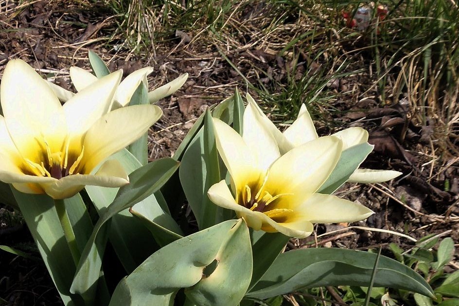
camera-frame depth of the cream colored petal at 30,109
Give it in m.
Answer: That's 0.388 meters.
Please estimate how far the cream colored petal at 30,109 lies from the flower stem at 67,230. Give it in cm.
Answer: Roughly 6.4 centimeters in a straight line.
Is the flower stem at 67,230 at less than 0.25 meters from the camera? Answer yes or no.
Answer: No
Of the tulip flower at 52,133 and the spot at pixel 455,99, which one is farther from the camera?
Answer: The spot at pixel 455,99 is the more distant one.
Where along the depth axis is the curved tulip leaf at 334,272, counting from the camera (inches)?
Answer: About 16.8 inches.
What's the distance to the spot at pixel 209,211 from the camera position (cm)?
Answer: I'd say 42.6 centimeters.
